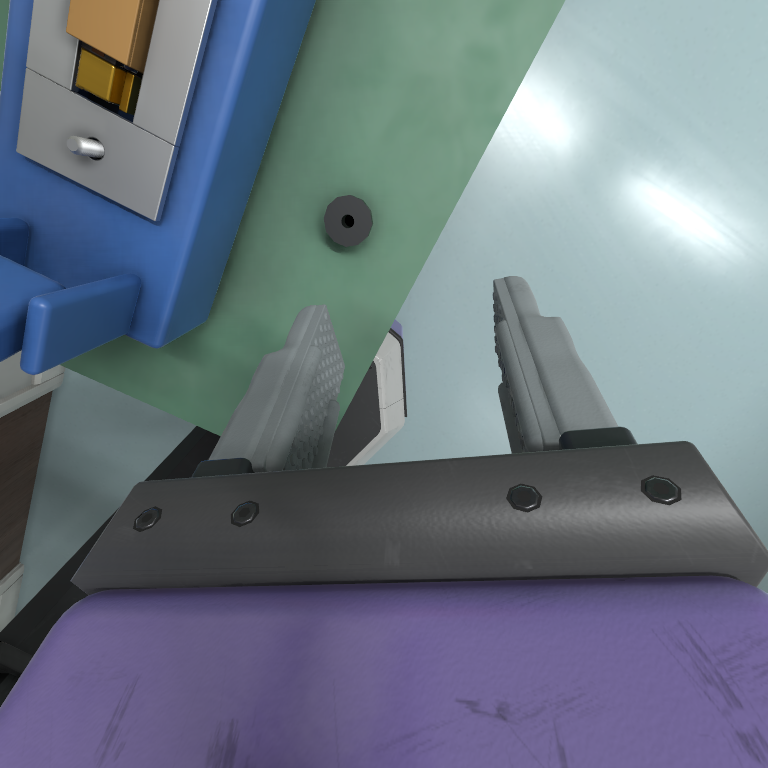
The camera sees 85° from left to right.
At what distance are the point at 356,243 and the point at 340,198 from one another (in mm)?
23

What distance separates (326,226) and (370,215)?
0.93 inches

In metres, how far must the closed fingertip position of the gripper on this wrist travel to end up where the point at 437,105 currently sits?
0.128

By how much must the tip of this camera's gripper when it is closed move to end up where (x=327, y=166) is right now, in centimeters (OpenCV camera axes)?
(-4.0, -9.2, 6.6)

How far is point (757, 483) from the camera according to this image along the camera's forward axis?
122.3 centimetres

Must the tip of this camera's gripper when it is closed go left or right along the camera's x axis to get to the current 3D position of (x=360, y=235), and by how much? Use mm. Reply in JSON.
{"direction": "left", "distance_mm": 23}

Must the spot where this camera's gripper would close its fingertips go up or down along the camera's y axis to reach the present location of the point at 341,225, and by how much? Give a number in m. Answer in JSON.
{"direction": "up", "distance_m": 0.061}

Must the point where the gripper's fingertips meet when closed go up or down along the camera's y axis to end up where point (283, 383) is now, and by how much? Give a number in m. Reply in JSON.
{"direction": "down", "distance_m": 0.021}

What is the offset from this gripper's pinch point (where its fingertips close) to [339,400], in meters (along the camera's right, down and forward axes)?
(-0.039, 0.032, 0.119)

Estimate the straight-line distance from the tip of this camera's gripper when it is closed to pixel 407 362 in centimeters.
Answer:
98.0

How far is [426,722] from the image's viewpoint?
0.041m

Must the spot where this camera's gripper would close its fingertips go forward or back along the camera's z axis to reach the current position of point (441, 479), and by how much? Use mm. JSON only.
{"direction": "back", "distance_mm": 87}

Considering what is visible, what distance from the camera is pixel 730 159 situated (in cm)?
90.7

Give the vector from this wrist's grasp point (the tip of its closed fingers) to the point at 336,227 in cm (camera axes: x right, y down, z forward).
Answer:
(-3.5, -6.0, 6.5)

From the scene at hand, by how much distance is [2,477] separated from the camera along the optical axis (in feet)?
3.857

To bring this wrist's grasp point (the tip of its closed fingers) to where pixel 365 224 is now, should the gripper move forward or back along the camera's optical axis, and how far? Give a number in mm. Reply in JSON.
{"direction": "forward", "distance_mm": 64}

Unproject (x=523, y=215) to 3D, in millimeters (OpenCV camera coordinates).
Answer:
(324, -392, 971)

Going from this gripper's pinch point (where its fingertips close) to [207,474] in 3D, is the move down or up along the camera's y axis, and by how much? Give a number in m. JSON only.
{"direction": "down", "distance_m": 0.040}

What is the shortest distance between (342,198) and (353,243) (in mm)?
22

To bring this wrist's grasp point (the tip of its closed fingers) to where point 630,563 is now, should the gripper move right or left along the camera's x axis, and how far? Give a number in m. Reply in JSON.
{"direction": "right", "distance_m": 0.019}
